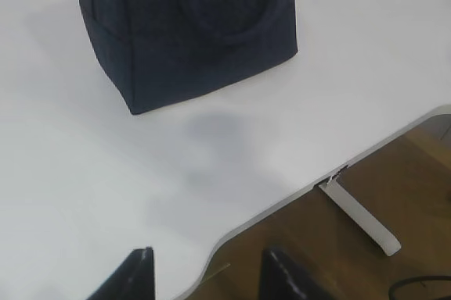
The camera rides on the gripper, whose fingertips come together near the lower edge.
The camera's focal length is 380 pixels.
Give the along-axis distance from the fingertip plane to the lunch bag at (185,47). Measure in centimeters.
Approximately 28 centimeters
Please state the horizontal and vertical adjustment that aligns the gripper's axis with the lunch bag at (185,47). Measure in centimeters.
2 centimeters left, 6 centimeters up
